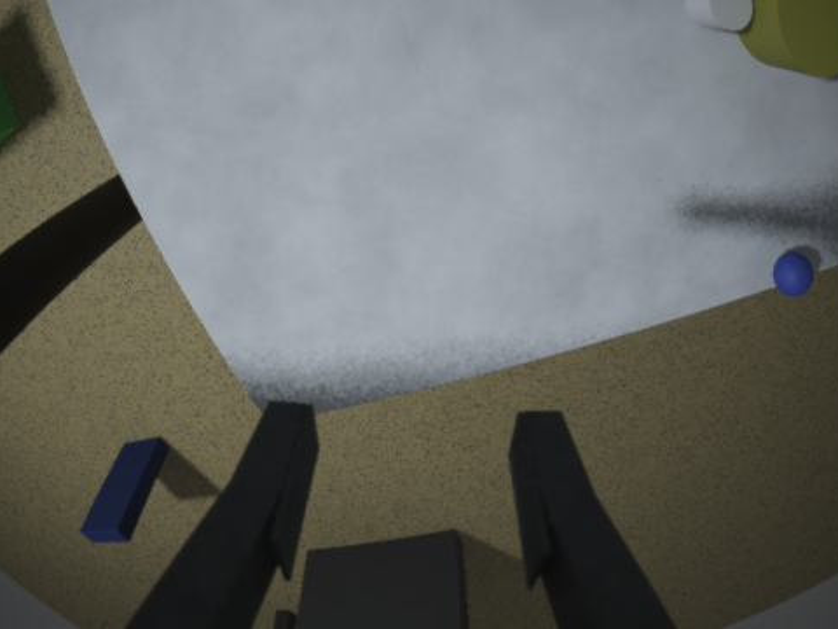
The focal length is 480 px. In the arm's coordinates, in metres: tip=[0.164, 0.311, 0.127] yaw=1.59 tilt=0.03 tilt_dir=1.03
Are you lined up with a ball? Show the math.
Ball: at (793, 275)
Going straight down, the gripper lands at: (413, 205)
Error right in the picture ≈ 0.219 m
Error up in the picture ≈ -0.014 m
Picture right, in the arm's axes = (cos(yaw), sin(yaw)) = (cos(1.59), sin(1.59)) = (-0.019, 1.000)
Picture up, in the arm's axes = (-sin(yaw), cos(yaw)) = (-1.000, -0.019)
Move = error right × picture right + error up × picture up = 0.219 × (-0.019, 1.000) + (-0.014) × (-1.000, -0.019) = (0.010, 0.219) m
New position = tip + move = (0.164, 0.311) + (0.010, 0.219) = (0.174, 0.530) m
Distance to move = √(0.010² + 0.219²) = 0.219 m
Lined up (within 0.02 m)? 0.219 ≥ 0.02, so no
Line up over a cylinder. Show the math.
Cylinder: at (802, 35)
Going straight down, the gripper lands at: (413, 205)
Error right in the picture ≈ 0.167 m
Error up in the picture ≈ 0.111 m
Picture right, in the arm's axes = (cos(yaw), sin(yaw)) = (cos(1.59), sin(1.59)) = (-0.019, 1.000)
Picture up, in the arm's axes = (-sin(yaw), cos(yaw)) = (-1.000, -0.019)
Move = error right × picture right + error up × picture up = 0.167 × (-0.019, 1.000) + 0.111 × (-1.000, -0.019) = (-0.114, 0.165) m
New position = tip + move = (0.164, 0.311) + (-0.114, 0.165) = (0.050, 0.476) m
Distance to move = √((-0.114)² + 0.165²) = 0.201 m
Lined up before the move (within 0.02 m)? 0.201 ≥ 0.02, so no
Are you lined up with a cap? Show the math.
Cap: at (720, 13)
Going straight down, the gripper lands at: (413, 205)
Error right in the picture ≈ 0.128 m
Error up in the picture ≈ 0.110 m
Picture right, in the arm's axes = (cos(yaw), sin(yaw)) = (cos(1.59), sin(1.59)) = (-0.019, 1.000)
Picture up, in the arm's axes = (-sin(yaw), cos(yaw)) = (-1.000, -0.019)
Move = error right × picture right + error up × picture up = 0.128 × (-0.019, 1.000) + 0.110 × (-1.000, -0.019) = (-0.112, 0.126) m
New position = tip + move = (0.164, 0.311) + (-0.112, 0.126) = (0.052, 0.437) m
Distance to move = √((-0.112)² + 0.126²) = 0.169 m
Lined up (within 0.02 m)? 0.169 ≥ 0.02, so no
